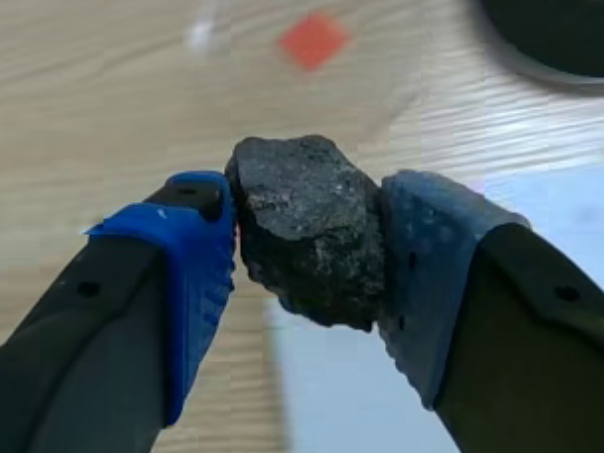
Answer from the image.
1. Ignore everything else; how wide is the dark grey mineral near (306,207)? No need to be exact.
It's about 2 centimetres across.
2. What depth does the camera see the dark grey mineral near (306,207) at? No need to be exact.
It's 12 centimetres away.
